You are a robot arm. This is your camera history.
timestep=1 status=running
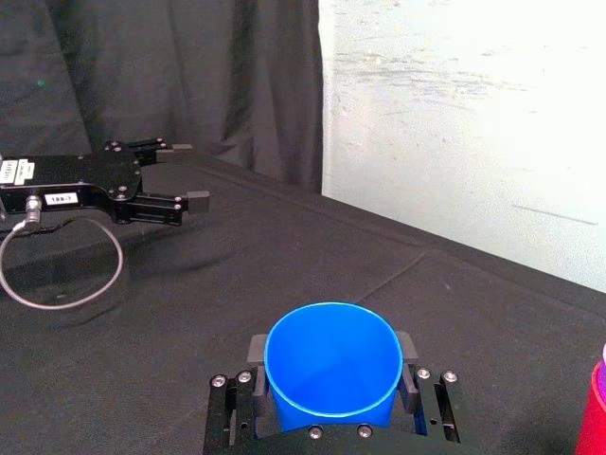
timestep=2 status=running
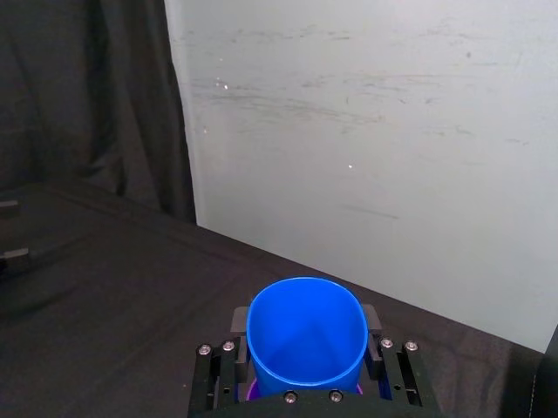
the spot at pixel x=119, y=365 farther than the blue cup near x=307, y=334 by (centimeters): 12.6
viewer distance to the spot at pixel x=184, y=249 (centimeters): 49.7
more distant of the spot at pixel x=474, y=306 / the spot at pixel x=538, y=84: spot at pixel x=474, y=306
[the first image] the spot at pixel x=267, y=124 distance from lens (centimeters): 85.0
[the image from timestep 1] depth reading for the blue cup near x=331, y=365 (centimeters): 18.9
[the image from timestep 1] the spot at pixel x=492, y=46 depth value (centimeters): 59.2
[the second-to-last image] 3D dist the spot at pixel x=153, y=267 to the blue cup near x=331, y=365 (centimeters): 25.7
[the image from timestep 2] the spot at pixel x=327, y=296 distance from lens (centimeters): 18.2
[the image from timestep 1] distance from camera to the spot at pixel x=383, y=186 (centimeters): 82.8
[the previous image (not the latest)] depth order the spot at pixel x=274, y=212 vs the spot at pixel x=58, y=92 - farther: spot at pixel x=58, y=92
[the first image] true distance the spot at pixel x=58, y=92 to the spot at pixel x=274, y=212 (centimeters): 44.5
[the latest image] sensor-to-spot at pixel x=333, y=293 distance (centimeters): 18.0
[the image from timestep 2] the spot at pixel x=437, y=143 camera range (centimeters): 57.7
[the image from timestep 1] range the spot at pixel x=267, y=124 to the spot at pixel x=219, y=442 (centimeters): 79.0
